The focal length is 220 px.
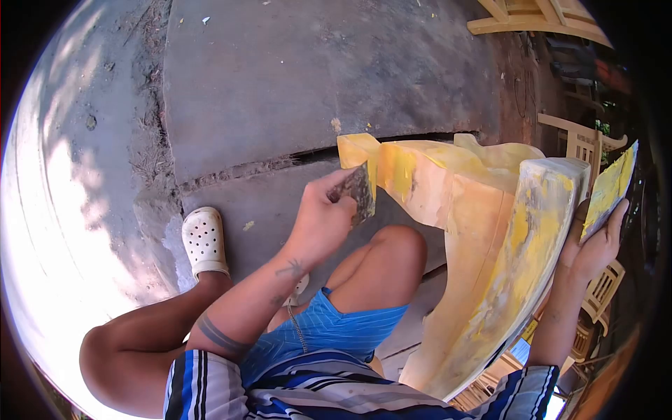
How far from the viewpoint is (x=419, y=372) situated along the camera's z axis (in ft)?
1.128

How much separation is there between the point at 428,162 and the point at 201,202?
1.543ft

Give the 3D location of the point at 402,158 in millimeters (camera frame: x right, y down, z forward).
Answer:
(94, -78, 263)

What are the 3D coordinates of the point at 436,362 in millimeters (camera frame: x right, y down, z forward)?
(184, 252, 280)

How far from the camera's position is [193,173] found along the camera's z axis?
408 mm

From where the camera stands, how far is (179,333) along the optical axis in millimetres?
259

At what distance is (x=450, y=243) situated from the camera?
0.791ft

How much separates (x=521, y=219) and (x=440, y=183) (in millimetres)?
112

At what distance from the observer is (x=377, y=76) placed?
457 mm

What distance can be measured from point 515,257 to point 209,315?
1.099 feet

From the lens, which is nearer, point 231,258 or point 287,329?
point 287,329

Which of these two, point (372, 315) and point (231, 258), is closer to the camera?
point (372, 315)

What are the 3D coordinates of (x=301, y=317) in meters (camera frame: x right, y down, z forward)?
(-0.059, 0.202, 0.404)

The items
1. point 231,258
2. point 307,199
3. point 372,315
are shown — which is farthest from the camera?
point 231,258

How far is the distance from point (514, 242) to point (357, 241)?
527 millimetres

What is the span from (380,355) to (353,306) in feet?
3.338

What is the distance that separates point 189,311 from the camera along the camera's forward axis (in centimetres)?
30.1

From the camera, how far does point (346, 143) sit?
0.457 metres

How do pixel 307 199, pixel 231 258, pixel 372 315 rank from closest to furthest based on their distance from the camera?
pixel 307 199 < pixel 372 315 < pixel 231 258

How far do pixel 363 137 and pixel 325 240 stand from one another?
0.323 metres

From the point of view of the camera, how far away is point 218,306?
22.2 cm

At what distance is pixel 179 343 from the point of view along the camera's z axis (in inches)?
9.69

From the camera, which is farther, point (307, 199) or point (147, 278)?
point (147, 278)
